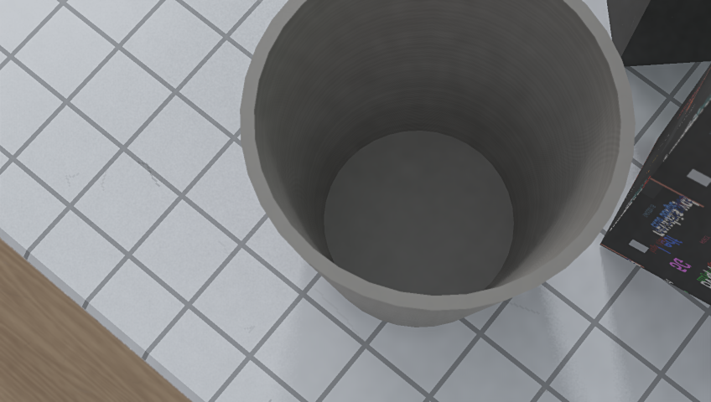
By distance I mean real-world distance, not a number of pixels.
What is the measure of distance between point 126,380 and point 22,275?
14.9 centimetres

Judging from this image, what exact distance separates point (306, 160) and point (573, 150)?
0.067 metres

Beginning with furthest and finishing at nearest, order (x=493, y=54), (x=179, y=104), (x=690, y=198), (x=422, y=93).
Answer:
(x=179, y=104) → (x=422, y=93) → (x=493, y=54) → (x=690, y=198)

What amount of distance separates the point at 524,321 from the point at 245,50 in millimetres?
111

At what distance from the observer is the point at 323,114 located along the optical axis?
0.310 meters

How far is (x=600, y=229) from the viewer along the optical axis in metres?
0.252

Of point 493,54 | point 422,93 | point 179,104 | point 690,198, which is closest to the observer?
point 690,198

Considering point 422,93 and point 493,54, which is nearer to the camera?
point 493,54

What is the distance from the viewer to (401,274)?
1.094 feet

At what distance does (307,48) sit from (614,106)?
0.070 meters

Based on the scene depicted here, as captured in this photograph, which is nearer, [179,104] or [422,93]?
[422,93]

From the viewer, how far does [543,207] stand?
309 millimetres

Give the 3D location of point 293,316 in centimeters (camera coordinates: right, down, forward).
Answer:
(-1.7, 3.2, 33.4)

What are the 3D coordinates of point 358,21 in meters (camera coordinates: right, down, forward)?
(0.001, -0.042, 0.287)

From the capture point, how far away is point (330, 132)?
1.052ft

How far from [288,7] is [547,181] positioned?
8.4 centimetres

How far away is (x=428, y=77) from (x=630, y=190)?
2.56 inches

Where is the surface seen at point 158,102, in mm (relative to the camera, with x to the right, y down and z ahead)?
(-56, -28, 352)

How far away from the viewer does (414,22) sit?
0.967 ft

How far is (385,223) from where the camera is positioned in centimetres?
33.8

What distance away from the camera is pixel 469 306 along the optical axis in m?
0.247

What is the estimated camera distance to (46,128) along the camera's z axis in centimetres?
35.0
